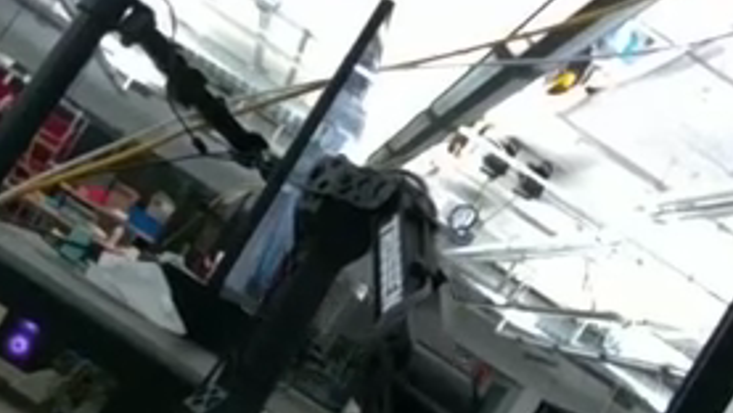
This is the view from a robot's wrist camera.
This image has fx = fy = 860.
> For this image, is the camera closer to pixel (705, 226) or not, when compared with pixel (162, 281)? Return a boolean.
False
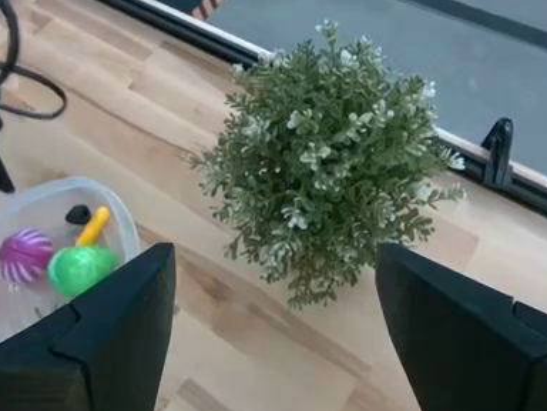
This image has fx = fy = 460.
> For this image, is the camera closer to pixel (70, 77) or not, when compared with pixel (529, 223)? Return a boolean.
False
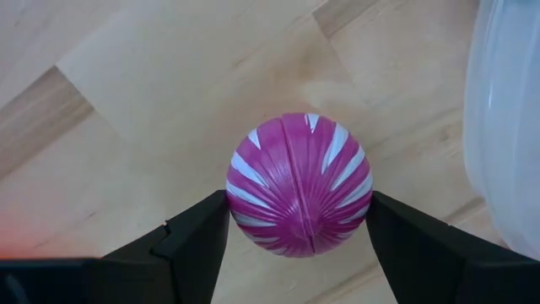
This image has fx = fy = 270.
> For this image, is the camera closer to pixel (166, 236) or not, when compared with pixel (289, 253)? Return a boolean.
True
